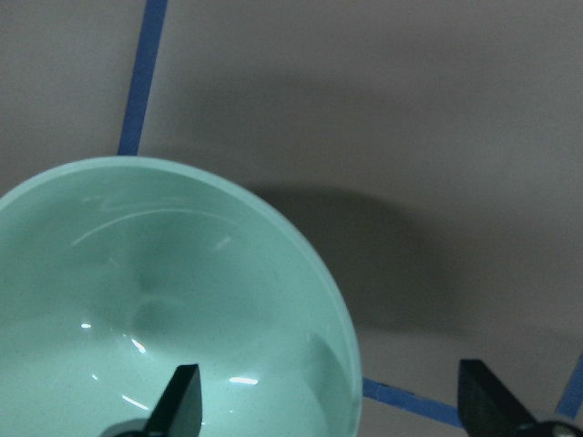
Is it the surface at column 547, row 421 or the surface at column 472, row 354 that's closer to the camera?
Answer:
The surface at column 547, row 421
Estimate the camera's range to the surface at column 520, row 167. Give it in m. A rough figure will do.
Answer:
Around 0.18 m
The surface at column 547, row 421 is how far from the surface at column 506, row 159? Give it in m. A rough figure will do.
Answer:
Around 0.11 m
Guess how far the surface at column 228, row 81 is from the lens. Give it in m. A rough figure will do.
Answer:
Around 0.19 m
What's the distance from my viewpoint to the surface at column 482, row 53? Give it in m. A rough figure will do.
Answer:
Around 0.18 m
